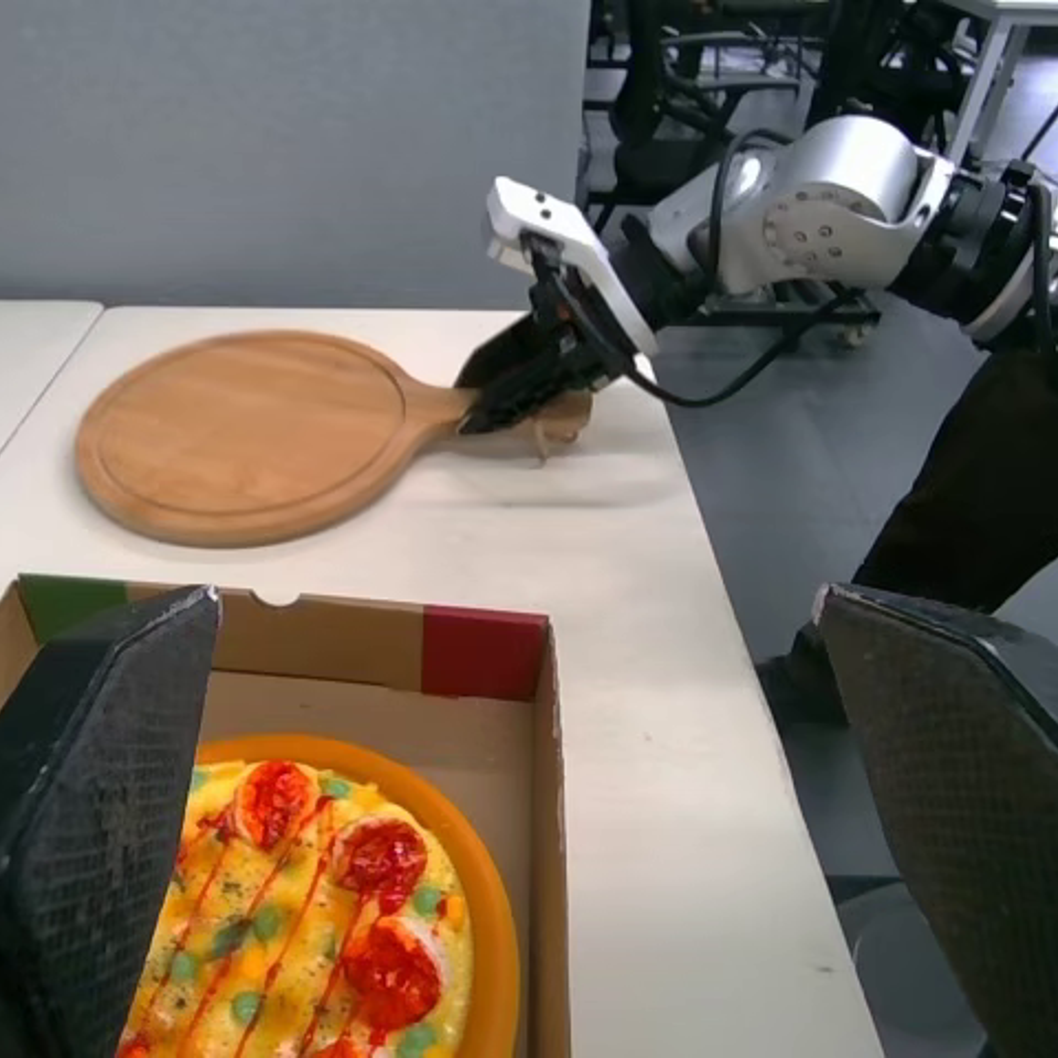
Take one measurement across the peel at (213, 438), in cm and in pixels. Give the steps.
Actual size ≈ 20.8 cm
Endpoints: (76, 438), (450, 438)
Size in pixels = 450 − 76 = 374 px
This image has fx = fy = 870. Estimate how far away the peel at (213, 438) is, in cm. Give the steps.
Depth = focal length × actual size ÷ size in pixels = 870 × 20.8 ÷ 374 = 48.4 cm
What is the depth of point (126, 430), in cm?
48.5
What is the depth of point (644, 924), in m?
0.29
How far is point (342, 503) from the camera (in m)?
0.44
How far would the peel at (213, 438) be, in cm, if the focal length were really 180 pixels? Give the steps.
Depth = focal length × actual size ÷ size in pixels = 180 × 20.8 ÷ 374 = 10.0 cm
